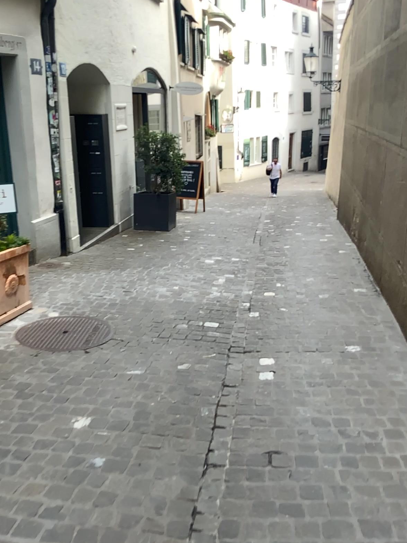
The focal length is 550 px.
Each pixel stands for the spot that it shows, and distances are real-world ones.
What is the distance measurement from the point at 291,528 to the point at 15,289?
3005 mm

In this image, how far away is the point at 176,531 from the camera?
2.13 metres

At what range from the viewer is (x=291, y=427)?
2.83 meters

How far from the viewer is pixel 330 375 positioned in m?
3.40

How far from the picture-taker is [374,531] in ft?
6.81

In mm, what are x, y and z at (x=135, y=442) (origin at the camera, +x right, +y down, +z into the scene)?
(-327, 815, 2688)

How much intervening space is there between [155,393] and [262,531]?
1217 mm

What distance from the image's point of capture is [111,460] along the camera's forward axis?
99.9 inches

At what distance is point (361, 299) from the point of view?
483 centimetres

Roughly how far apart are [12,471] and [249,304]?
2.70 m

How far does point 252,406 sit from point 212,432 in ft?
1.13

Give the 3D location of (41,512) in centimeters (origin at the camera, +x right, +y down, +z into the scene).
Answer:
(-63, 93, 219)

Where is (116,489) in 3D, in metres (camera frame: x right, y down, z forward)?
(-0.36, 0.90, 2.34)

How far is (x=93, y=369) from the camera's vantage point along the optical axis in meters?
3.49

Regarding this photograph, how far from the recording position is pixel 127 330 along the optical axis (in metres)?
4.19

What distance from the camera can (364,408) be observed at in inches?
117
